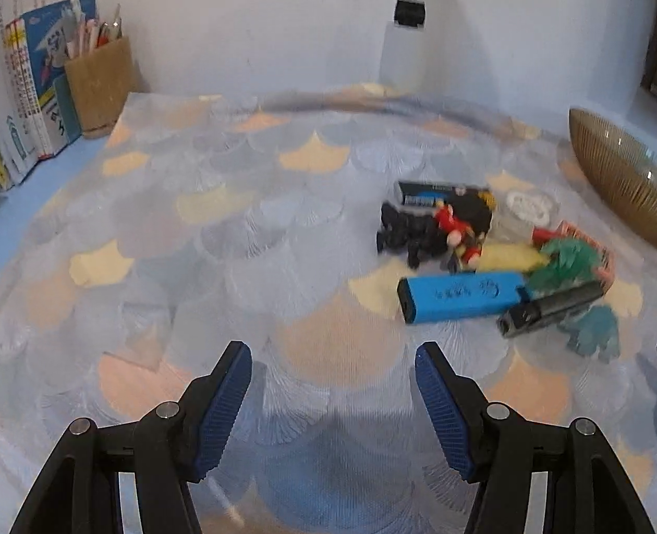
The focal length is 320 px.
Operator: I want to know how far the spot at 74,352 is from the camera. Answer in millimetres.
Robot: ~128 millimeters
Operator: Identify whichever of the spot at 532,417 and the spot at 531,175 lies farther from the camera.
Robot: The spot at 531,175
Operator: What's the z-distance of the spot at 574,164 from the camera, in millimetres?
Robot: ~308 millimeters
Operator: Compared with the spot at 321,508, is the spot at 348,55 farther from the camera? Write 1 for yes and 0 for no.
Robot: 1
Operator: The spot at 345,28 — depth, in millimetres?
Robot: ~313 millimeters
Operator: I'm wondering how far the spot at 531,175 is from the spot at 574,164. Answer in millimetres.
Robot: ~114 millimeters
